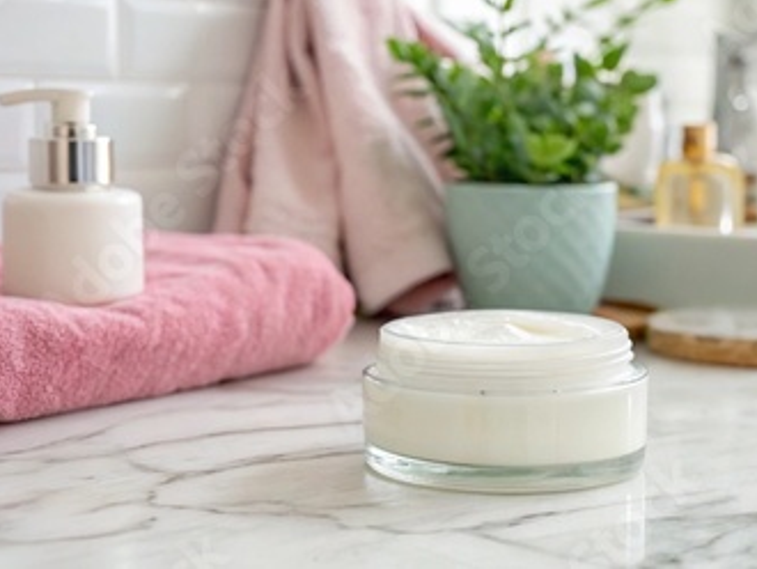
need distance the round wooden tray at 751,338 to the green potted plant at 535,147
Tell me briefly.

Looks like 14.8 cm.

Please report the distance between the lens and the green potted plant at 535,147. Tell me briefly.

The depth is 106.0 cm.

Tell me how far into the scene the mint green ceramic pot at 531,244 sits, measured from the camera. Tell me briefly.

Approximately 108.7 cm.

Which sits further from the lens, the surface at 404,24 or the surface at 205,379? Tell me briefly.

I'd go with the surface at 404,24.

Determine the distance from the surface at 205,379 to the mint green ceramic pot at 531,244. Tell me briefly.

About 21.9 cm.

